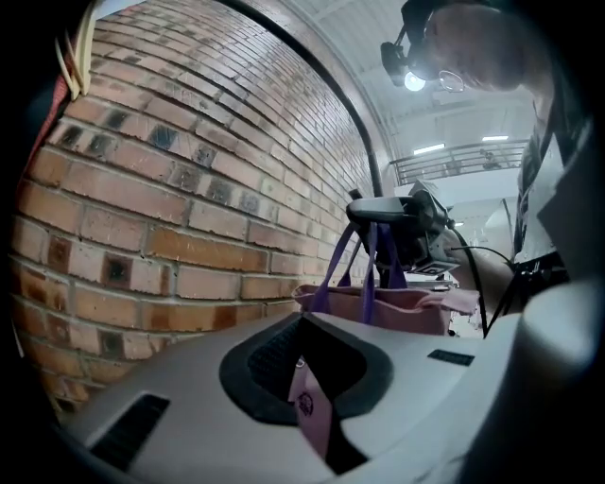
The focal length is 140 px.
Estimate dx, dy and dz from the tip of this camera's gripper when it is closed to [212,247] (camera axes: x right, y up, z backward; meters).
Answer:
(-0.183, 0.042, -0.136)

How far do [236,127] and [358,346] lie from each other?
45.5 centimetres

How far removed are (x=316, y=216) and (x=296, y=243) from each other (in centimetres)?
14.5

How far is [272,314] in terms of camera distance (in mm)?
336

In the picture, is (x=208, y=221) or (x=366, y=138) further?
(x=366, y=138)

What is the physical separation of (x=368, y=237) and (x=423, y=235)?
83 millimetres

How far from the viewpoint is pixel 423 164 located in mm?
3069

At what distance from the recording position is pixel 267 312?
0.324m

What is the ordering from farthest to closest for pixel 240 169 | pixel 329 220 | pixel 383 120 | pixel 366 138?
pixel 383 120, pixel 329 220, pixel 366 138, pixel 240 169

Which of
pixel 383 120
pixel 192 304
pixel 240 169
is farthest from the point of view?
pixel 383 120

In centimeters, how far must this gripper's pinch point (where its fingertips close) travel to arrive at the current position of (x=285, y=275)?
27.9

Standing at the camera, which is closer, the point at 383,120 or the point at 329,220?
the point at 329,220

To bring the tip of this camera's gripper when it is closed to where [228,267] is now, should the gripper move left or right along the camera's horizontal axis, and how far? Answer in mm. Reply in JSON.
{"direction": "left", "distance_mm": 161}

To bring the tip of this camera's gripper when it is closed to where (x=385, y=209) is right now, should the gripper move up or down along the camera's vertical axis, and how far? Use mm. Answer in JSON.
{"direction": "up", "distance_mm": 98}

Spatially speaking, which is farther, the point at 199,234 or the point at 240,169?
the point at 240,169

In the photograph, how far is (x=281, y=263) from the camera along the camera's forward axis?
1.218 ft

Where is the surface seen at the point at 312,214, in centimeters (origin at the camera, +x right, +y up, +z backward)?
(3.0, 9.5, -48.7)

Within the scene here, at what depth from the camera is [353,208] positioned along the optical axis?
0.627 ft

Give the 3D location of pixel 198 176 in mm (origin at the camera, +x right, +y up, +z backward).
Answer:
(-205, 128, -229)

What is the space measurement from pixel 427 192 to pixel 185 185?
0.405 m

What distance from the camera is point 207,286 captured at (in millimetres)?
233

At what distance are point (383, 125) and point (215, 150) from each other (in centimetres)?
579.8

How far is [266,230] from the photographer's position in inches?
13.46

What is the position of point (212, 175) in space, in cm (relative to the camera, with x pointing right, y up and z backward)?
(-18.8, 13.6, -24.8)

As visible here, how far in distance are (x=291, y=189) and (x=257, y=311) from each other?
34.9 cm

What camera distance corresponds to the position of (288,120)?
1.406 feet

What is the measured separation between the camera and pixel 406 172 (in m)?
3.325
